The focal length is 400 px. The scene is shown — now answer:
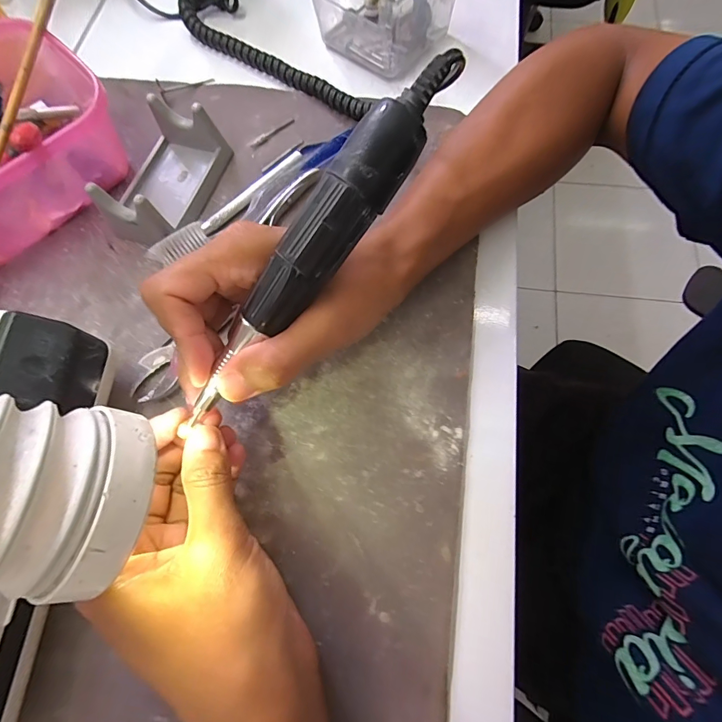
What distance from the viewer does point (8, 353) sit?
0.20m

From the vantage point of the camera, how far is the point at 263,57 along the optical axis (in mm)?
344

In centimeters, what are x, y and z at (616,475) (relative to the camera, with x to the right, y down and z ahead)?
(22.7, 10.1, 34.8)

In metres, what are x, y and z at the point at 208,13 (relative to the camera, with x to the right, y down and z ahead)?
(-0.141, -0.325, 0.383)

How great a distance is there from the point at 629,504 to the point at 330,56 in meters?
0.46

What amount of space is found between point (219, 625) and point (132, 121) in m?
0.38

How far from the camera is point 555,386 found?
46.1 cm

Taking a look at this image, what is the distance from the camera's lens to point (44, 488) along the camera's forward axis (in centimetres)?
12.2

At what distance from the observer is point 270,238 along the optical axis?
0.18 meters

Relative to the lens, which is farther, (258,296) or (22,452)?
(258,296)

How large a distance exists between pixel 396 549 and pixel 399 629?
3.6 cm

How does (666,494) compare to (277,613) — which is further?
(666,494)

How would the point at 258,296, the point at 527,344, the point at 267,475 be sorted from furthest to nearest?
the point at 527,344
the point at 267,475
the point at 258,296

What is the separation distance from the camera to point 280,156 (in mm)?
315

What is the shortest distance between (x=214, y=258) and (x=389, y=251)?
0.293ft

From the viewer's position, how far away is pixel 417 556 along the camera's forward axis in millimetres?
213

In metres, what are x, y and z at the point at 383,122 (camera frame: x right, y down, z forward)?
(0.009, -0.090, 0.151)

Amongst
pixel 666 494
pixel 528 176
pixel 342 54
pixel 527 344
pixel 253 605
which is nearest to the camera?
pixel 253 605

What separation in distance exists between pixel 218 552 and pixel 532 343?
105.6 cm

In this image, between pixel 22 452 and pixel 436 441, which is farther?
pixel 436 441

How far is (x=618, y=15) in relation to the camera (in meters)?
0.99

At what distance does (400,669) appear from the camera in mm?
196

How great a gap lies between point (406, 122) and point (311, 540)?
0.20 metres
